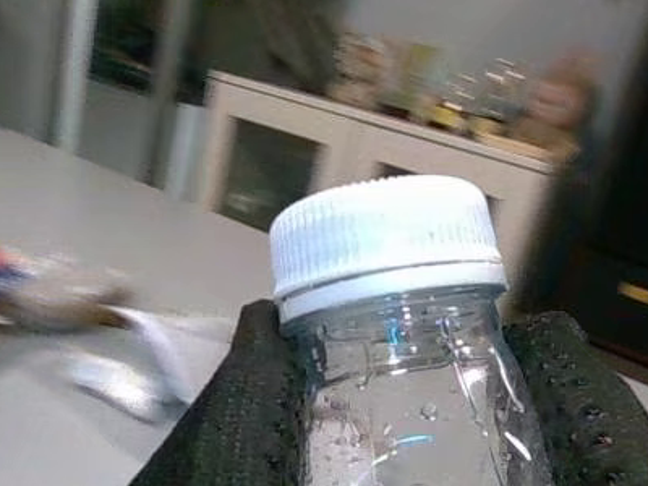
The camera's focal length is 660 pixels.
Tell me how far into the scene the white cap at <389, 242> sits, measured from the camera. (in mm) Answer in a sentence.
The picture puts the white cap at <389, 242> at a depth of 81 mm.
how far the white cap at <389, 242> from the surface at <381, 222>
(in mm) Answer in a sentence.
In the real scene, the white cap at <389, 242> and the surface at <381, 222> are separated by 3 mm, point to point.
Range to the surface at <297, 452>? (in mm) Answer in a sentence.
The surface at <297, 452> lies at roughly 76 mm from the camera.
So how far away from us is the surface at <572, 331> in this picture? (in mm) Answer in a sentence.
From the lens, the surface at <572, 331> is about 90 mm away.
Out of the surface at <410, 200> and the surface at <44, 391>, which one is the farther away? Answer in a sentence.
Out of the surface at <410, 200> and the surface at <44, 391>, the one further from the camera is the surface at <44, 391>.
Estimate the camera's range to the surface at <454, 193>. (in mm) Answer in a sentence.
The picture puts the surface at <454, 193> at a depth of 86 mm.
